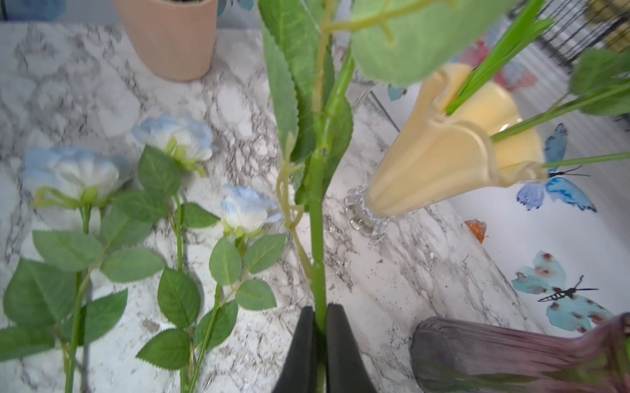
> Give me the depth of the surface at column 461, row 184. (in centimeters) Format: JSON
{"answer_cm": 20.6}
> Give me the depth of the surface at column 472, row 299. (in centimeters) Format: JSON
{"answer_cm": 40.2}
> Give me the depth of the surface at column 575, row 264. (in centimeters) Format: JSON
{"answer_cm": 38.5}
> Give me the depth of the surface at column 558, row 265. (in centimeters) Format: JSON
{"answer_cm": 40.2}
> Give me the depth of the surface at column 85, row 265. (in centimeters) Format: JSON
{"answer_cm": 20.6}
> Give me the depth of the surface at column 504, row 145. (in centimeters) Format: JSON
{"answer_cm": 24.0}
